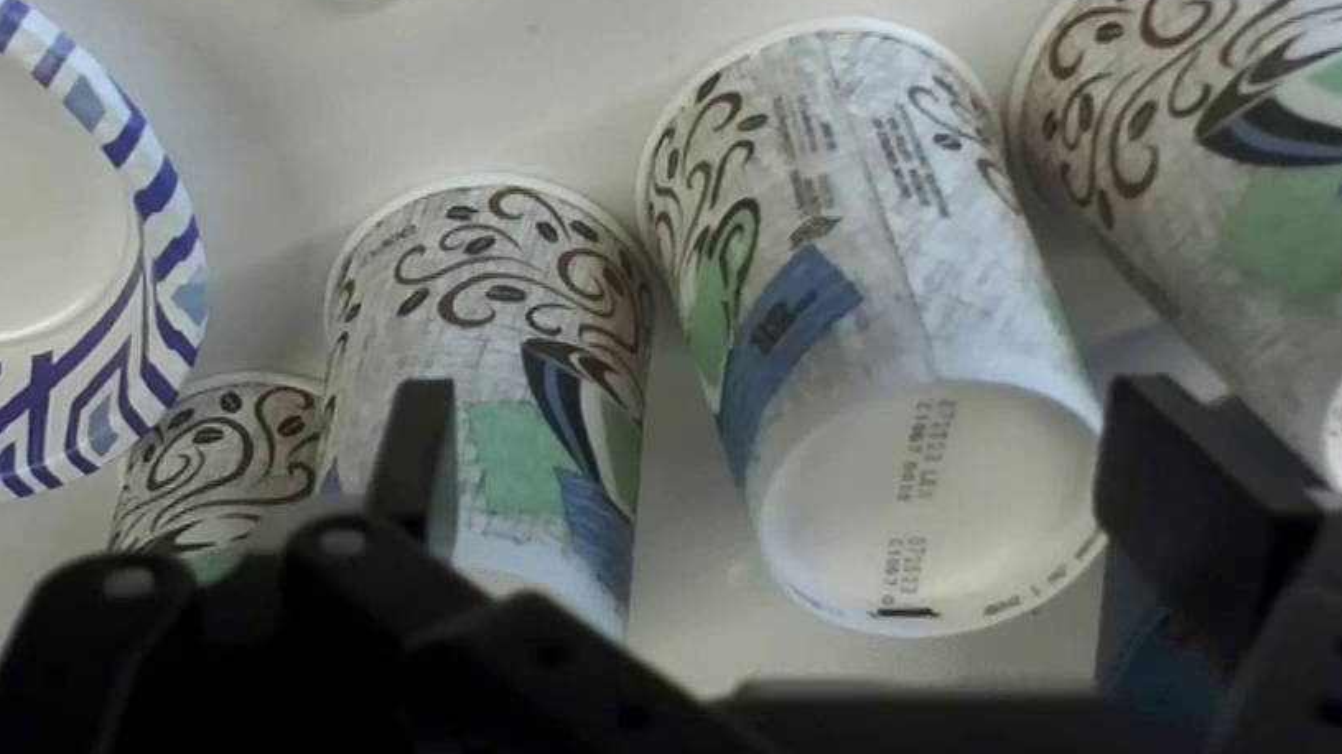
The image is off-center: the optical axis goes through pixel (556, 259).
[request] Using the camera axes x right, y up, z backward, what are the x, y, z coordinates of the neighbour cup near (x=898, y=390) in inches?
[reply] (2.1, -0.8, -7.3)
